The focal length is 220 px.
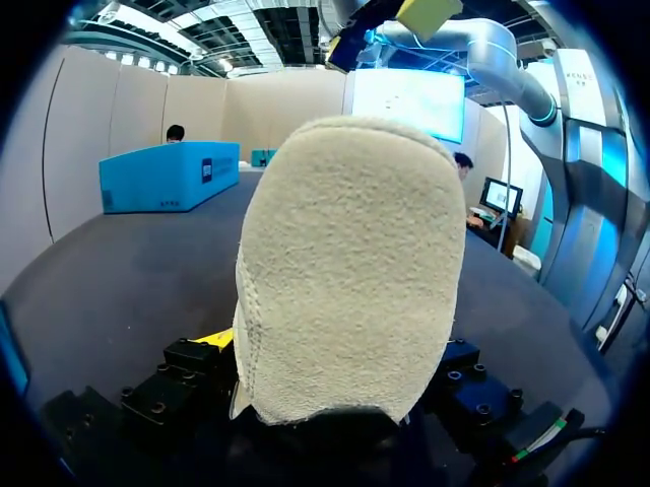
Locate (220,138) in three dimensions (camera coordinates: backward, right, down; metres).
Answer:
(-2.218, -1.277, -1.384)

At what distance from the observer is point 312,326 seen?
5.4 cm

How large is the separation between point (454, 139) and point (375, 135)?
1914 mm

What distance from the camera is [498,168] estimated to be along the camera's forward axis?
188.9 centimetres

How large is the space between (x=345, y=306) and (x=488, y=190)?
2.840 metres

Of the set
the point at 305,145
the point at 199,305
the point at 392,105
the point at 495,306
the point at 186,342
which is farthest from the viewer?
the point at 392,105

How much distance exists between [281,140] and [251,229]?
2.497m

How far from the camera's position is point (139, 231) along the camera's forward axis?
0.262 meters

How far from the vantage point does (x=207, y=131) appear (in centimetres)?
204.9

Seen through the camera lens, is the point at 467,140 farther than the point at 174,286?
Yes

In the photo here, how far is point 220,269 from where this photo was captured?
0.672 feet

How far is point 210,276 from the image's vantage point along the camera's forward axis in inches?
7.53

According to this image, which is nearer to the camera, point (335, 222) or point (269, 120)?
point (335, 222)

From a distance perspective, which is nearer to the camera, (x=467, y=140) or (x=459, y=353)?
(x=459, y=353)

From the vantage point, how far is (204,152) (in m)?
0.394

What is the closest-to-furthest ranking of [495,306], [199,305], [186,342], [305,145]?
[305,145]
[186,342]
[199,305]
[495,306]

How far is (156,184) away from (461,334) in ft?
1.744

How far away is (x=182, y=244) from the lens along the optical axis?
24.4 cm

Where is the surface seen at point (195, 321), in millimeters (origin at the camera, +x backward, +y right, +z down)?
(-137, -97, 55)

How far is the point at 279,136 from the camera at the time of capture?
2166mm

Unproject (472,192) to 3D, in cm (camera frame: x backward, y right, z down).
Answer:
(-208.1, 181.9, -68.7)

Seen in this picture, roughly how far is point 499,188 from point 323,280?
9.084 feet

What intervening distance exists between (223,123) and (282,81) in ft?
2.905
